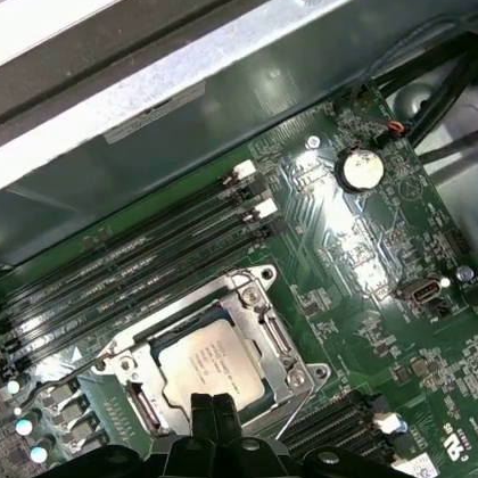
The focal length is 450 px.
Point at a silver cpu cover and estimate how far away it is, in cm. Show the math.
Position in the image: (217, 340)
Edges: (133, 408), (284, 325)
Size in pixels = √((284 - 133)² + (408 - 325)²) = 172 px
True size ≈ 8.3 cm
Depth = focal length · true size / size in pixels = 450 · 8.3 / 172 = 21.7 cm
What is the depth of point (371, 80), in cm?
22.5
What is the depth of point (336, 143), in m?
0.227
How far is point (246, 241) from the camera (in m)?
0.220
